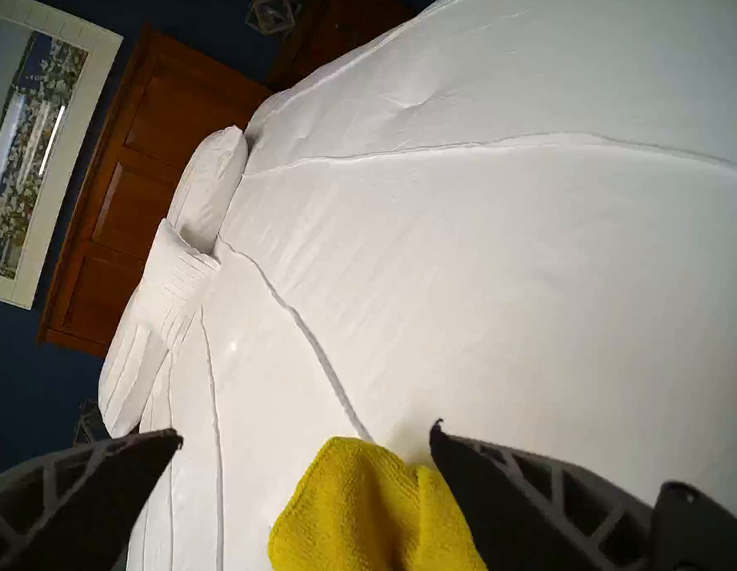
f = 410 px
Operator: Is the surface at x=673, y=152 at less than 100 millimeters from the camera?
Robot: No
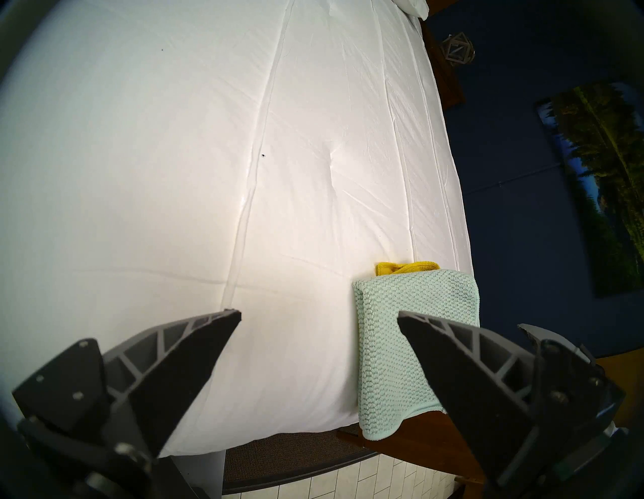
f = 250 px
Operator: Is the surface at x=225, y=96 at less than 250 millimeters from the camera?
Robot: Yes
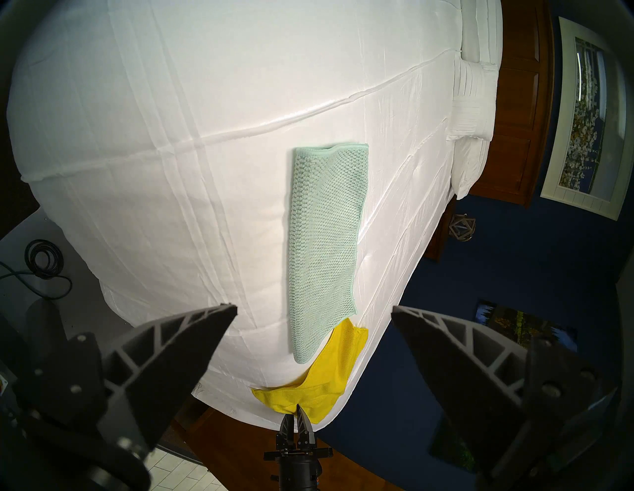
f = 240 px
Operator: Is the surface at x=192, y=189 at less than 71 millimeters from the camera?
Robot: No
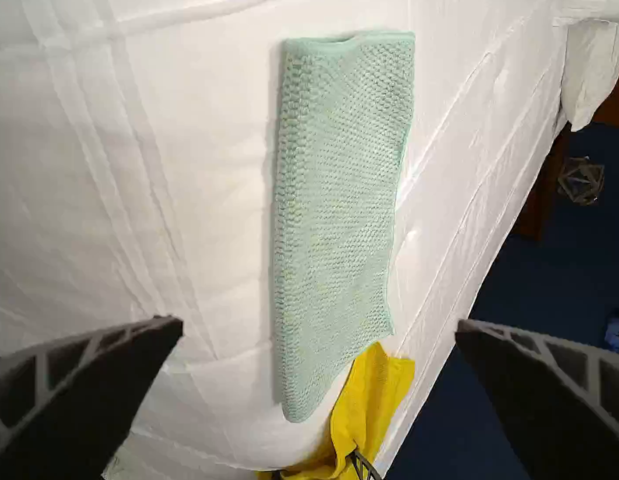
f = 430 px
Operator: Is the surface at x=147, y=67 at less than 250 millimeters from the camera?
Robot: Yes
